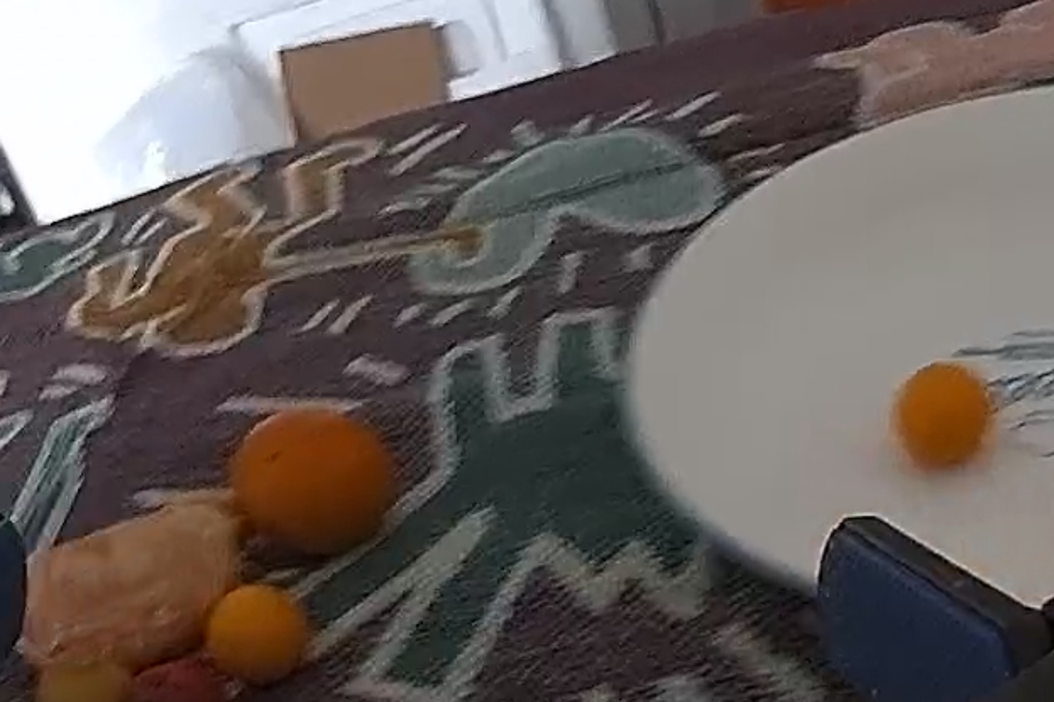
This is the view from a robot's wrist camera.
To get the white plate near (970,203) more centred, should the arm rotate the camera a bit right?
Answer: yes
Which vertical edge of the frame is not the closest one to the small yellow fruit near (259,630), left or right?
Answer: right
